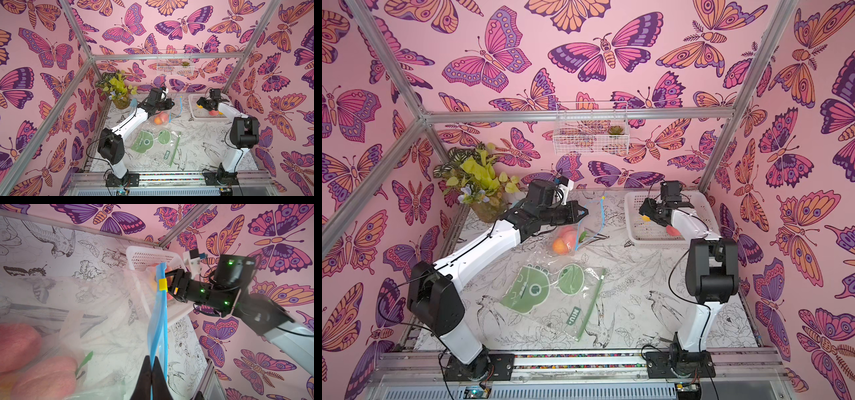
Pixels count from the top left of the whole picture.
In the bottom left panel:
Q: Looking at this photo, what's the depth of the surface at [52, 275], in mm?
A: 274 mm
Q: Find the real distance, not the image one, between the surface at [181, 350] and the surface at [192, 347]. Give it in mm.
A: 105 mm
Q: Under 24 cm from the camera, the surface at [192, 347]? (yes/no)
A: No
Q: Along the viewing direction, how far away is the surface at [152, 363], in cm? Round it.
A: 8 cm
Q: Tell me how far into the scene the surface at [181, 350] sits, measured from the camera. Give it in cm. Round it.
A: 51 cm
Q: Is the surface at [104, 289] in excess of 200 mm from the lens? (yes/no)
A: Yes
